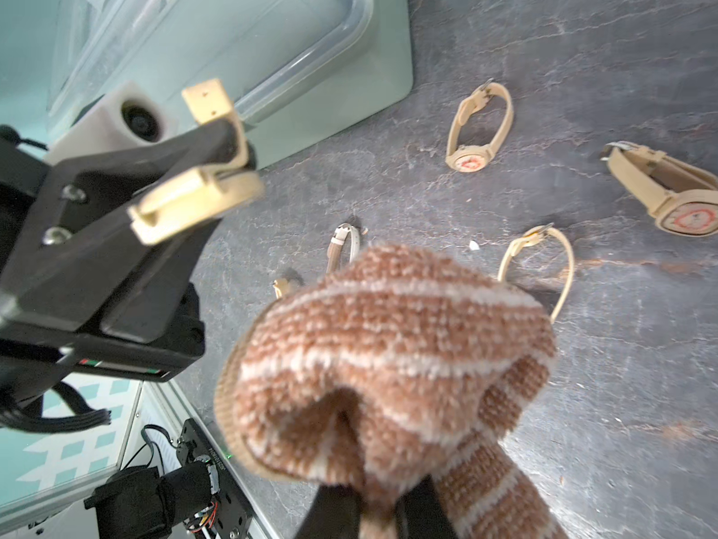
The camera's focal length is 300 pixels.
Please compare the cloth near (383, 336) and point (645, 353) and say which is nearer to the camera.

The cloth near (383, 336)

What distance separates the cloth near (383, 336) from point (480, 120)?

11.3 inches

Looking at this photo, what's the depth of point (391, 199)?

12.9 inches

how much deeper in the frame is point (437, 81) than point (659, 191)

4.8 inches

